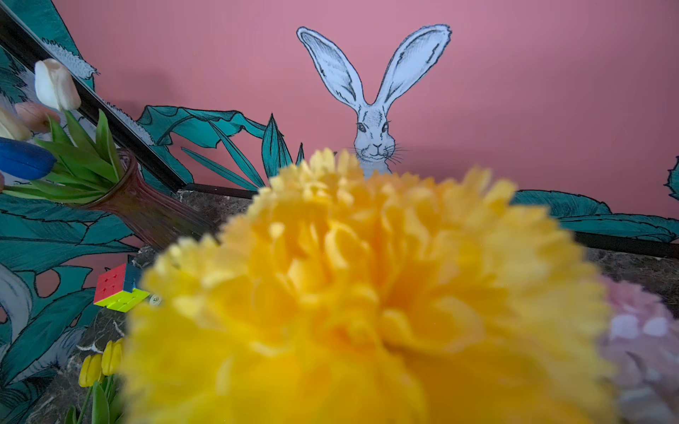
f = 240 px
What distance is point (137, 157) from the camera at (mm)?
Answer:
The camera is 534mm from point (137, 157).
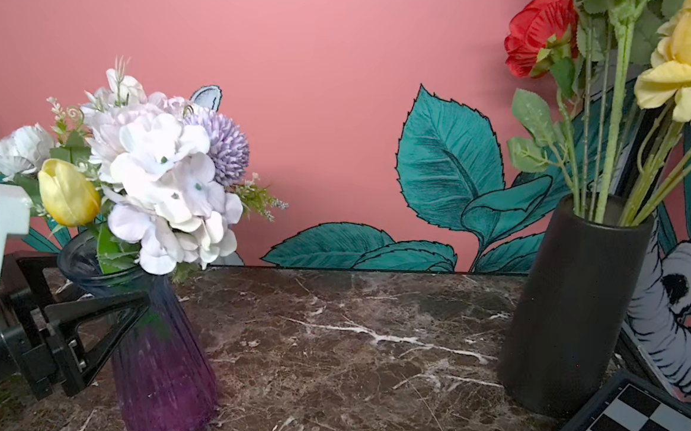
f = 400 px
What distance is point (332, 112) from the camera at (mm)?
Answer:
The camera is 613mm from point (332, 112).
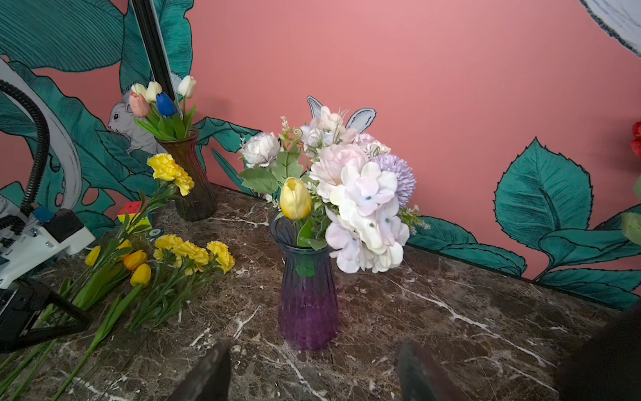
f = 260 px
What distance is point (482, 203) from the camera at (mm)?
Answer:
The camera is 576mm from point (482, 203).
